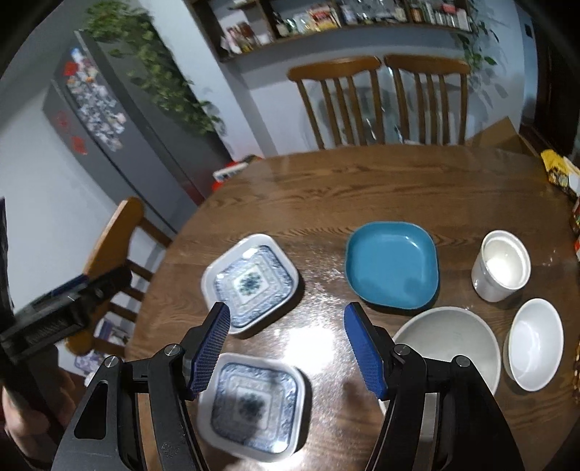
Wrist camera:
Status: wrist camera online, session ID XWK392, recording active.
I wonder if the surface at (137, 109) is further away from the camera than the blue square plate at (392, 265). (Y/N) Y
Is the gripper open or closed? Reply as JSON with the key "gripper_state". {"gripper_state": "open"}
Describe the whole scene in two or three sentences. A wooden table in a home holds several dishes, including patterned square plates, a plain blue plate, a white bowl and white cups. Wooden chairs stand around the table, with a shelf of assorted items on the wall behind it. Black gripper fingers reach in from the bottom of the view.
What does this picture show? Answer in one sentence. It shows a robot gripper's view of a wooden table set with plates, a bowl and cups.
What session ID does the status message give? The session ID is XWK392.
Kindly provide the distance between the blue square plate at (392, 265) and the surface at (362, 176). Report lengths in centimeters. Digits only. 20.7
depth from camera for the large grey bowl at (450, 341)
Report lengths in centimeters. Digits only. 19.2
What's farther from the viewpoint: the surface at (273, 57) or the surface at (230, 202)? surface at (273, 57)
